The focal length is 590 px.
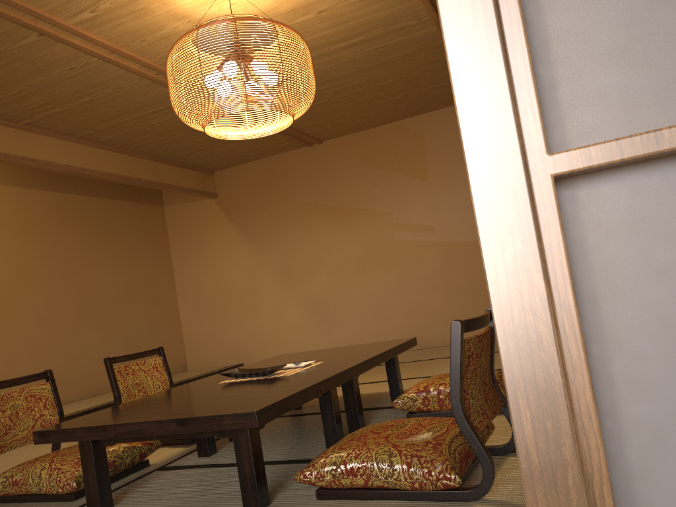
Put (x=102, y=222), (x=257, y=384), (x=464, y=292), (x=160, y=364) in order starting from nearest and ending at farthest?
(x=257, y=384)
(x=160, y=364)
(x=464, y=292)
(x=102, y=222)

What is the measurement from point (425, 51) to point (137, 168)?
3.17 meters

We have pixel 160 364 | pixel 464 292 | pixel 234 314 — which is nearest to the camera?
pixel 160 364

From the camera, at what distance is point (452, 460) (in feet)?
6.03

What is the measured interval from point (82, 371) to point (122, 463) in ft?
11.9

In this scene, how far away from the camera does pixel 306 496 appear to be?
206cm

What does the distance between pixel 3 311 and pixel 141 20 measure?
10.4 ft

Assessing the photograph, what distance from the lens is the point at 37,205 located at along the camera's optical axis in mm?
5813

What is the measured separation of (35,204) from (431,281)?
410 centimetres

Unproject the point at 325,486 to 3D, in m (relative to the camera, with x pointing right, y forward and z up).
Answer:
(-0.04, 1.97, -0.74)

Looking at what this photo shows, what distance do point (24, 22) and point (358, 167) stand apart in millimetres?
3888

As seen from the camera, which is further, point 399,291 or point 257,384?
point 399,291

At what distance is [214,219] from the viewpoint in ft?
24.1

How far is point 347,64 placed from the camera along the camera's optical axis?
4651 millimetres

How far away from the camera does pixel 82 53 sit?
3778 mm

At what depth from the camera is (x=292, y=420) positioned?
137 inches

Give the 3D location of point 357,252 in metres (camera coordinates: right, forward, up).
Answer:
(0.22, 6.61, 0.14)

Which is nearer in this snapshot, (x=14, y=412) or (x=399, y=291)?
(x=14, y=412)

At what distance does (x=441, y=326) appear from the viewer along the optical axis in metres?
6.26

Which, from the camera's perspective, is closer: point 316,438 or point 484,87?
point 484,87

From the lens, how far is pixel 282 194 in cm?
697

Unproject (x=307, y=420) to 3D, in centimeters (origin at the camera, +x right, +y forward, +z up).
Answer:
(-18, 343, -91)

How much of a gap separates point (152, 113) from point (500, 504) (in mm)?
4383
